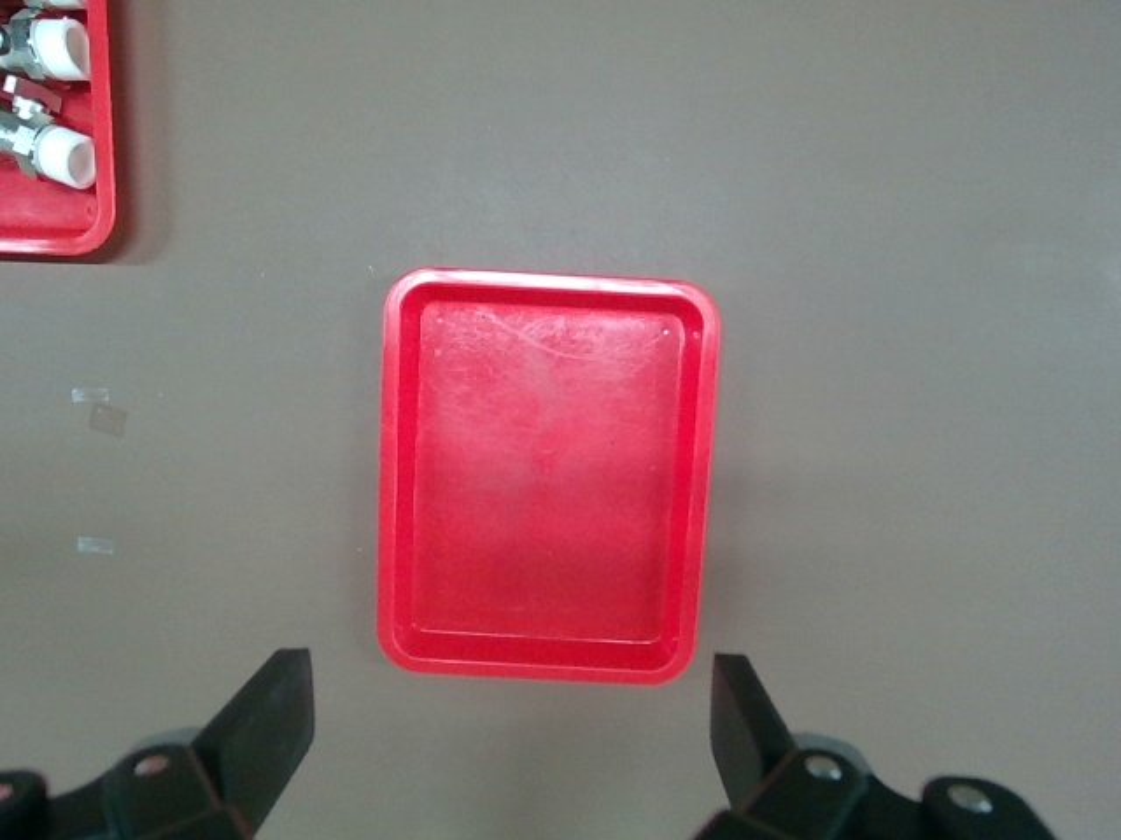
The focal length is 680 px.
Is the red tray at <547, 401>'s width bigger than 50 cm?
no

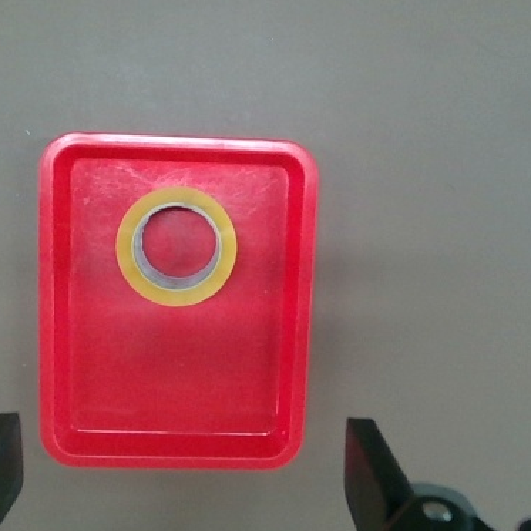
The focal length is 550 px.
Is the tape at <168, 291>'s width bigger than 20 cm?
no

